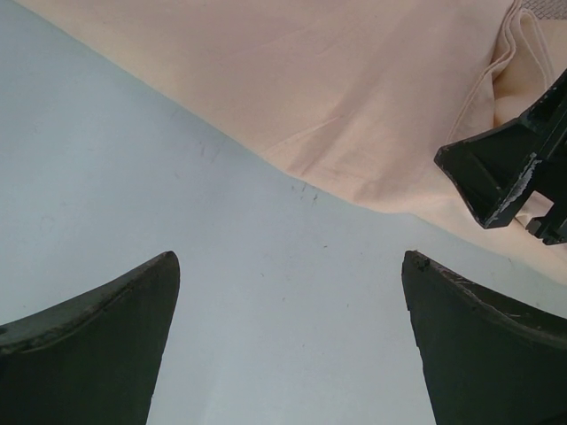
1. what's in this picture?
a beige cloth lies across a plain grayish surface, with black gripper fingers at the bottom corners and another black angular device reaching in from the right.
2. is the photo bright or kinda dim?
it's a bit dim, with soft, muted lighting.
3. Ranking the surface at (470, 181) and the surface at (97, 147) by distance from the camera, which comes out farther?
The surface at (97, 147).
